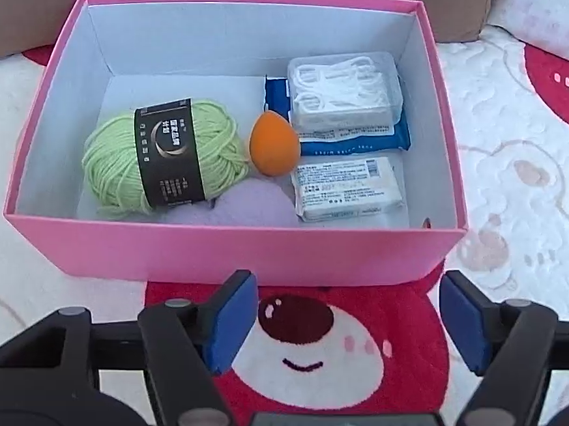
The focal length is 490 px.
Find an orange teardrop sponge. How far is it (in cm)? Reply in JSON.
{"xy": [275, 142], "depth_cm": 37.2}
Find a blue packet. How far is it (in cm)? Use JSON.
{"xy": [337, 142], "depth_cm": 41.8}
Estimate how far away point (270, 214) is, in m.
0.348
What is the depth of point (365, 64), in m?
0.411
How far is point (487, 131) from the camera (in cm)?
46.3
